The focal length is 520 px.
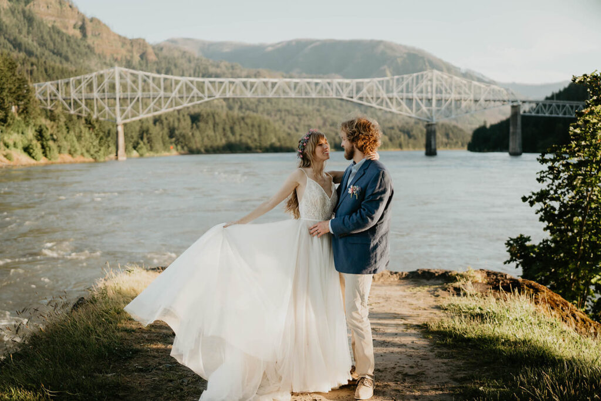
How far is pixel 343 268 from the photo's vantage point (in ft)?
10.5

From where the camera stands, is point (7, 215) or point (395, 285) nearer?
point (395, 285)

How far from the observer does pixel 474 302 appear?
5.31 metres

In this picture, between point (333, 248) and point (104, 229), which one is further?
point (104, 229)

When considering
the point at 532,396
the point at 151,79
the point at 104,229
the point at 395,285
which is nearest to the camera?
the point at 532,396

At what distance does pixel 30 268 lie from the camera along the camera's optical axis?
10266 mm

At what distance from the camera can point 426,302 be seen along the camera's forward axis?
5.81 m

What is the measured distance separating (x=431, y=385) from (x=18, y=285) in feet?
25.7

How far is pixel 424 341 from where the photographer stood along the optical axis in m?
4.38

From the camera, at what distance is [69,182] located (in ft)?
98.1

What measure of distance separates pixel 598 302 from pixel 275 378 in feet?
14.5

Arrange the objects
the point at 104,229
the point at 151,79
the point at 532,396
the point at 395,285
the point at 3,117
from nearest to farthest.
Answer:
the point at 532,396, the point at 395,285, the point at 104,229, the point at 3,117, the point at 151,79

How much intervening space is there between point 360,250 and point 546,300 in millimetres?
3095

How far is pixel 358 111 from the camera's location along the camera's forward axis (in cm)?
334

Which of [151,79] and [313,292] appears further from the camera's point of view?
[151,79]

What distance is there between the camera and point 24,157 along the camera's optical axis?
43.1 m

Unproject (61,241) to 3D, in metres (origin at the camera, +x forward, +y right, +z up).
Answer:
(13.51, -6.19, -1.05)

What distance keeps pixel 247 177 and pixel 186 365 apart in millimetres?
34555

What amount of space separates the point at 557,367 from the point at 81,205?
20561mm

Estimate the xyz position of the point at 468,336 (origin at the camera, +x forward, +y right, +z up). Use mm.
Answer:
(4273, 1380, -1113)

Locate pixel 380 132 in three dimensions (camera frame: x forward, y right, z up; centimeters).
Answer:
(323, 50, 42)

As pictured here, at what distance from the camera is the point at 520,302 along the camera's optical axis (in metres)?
5.00

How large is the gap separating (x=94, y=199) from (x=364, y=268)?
70.9 ft
